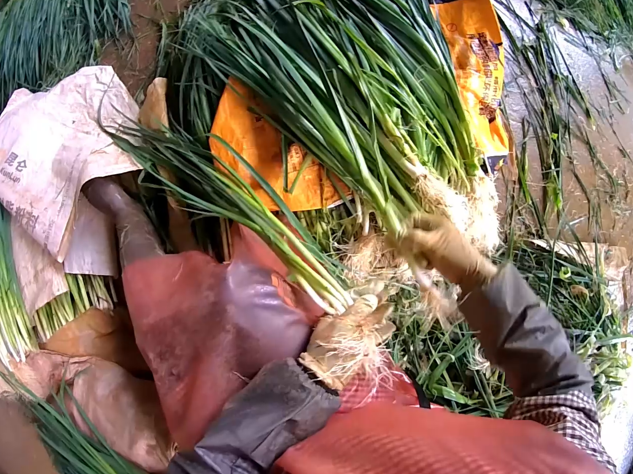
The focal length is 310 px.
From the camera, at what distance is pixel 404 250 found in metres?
0.39

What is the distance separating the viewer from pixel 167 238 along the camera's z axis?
698 mm

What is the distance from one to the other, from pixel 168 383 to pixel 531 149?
107.9 centimetres

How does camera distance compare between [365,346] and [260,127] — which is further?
[260,127]

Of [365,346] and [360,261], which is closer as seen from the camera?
[365,346]

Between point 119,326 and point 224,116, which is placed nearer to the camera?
point 224,116

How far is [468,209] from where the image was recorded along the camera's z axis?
56.9cm

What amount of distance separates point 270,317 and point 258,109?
1.352ft

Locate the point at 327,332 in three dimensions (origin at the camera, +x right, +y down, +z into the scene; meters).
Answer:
(0.012, 0.113, 0.354)

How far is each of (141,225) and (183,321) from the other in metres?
0.36

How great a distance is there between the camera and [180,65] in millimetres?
664

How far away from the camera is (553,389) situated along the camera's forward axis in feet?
0.84

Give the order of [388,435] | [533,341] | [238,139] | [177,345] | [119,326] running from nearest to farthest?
[388,435], [533,341], [177,345], [238,139], [119,326]

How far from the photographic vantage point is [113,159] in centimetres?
63.4

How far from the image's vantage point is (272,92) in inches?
21.44

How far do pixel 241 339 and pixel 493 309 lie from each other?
1.017ft

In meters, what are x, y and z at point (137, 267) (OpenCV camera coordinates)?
(-0.322, 0.054, 0.490)

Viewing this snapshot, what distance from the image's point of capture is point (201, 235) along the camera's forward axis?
667mm

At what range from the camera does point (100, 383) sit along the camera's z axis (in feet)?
1.90

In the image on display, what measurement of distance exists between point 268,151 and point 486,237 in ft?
1.76

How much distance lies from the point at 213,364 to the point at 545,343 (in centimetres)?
41.8

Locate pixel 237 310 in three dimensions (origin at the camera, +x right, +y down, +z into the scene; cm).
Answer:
(-9.8, 9.0, 36.5)

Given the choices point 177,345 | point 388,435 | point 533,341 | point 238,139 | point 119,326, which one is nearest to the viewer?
point 388,435
